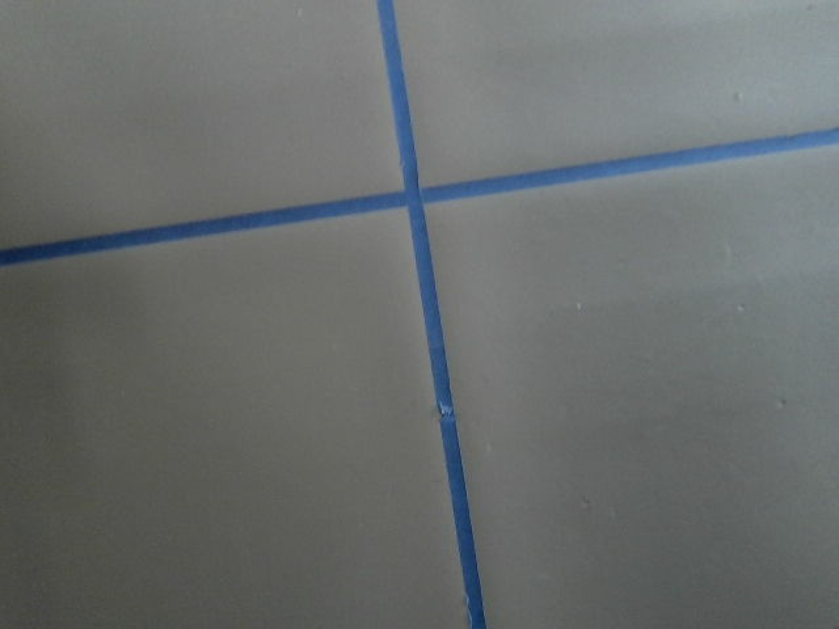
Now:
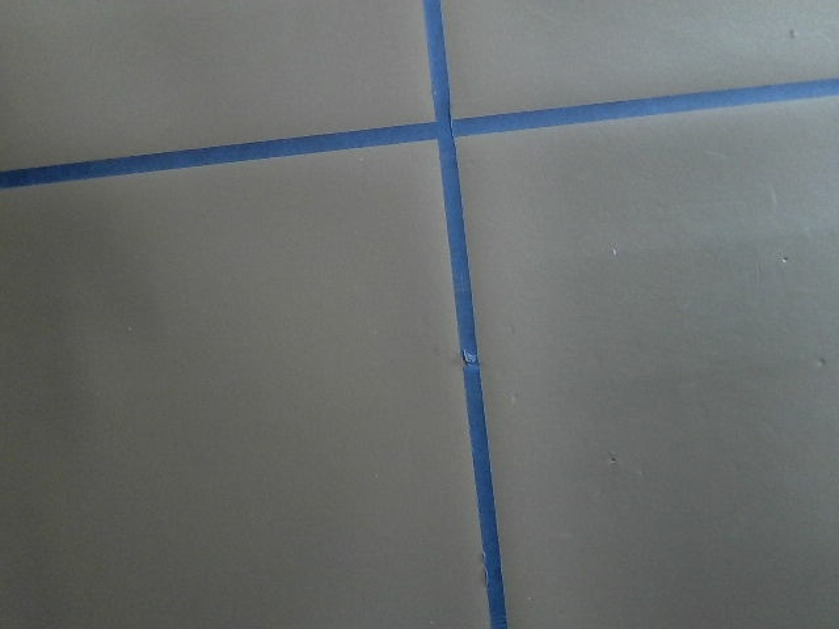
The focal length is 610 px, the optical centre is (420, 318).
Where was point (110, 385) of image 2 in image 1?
[106, 448]
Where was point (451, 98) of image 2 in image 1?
[419, 169]
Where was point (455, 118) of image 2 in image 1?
[423, 187]
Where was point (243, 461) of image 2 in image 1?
[233, 517]
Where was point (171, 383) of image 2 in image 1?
[163, 444]
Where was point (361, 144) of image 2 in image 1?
[336, 214]
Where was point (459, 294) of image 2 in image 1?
[433, 350]
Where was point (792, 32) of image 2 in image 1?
[737, 94]
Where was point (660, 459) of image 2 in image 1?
[631, 501]
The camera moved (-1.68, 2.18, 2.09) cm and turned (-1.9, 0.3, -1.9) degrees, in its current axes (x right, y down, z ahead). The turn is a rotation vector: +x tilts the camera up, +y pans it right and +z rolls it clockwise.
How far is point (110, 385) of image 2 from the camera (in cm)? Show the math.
Same point in image 1: (106, 448)
Lens distortion: small
With the camera's turn undone = (106, 448) rotated by (1.9, -0.3, 1.9) degrees = (100, 417)
Disparity in y = 417 - 385 = 32 px
Pixels from centre = 417 - 318 = 99 px
Depth = (focal length * move down - pixels from centre * move ahead) / disparity = (610 * 2.18 - 99 * 2.09) / 32 = (1329.8 - 206.91) / 32 = 1122.89 / 32 = 35.1 cm
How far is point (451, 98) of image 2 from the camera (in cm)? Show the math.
Same point in image 1: (419, 169)
Lens distortion: small
With the camera's turn undone = (419, 169) rotated by (1.9, -0.3, 1.9) degrees = (421, 147)
Disparity in y = 147 - 98 = 49 px
Pixels from centre = 147 - 318 = -171 px
Depth = (focal length * move down - pixels from centre * move ahead) / disparity = (610 * 2.18 - (-171) * 2.09) / 49 = (1329.8 - (-357.39)) / 49 = 1687.19 / 49 = 34.4 cm
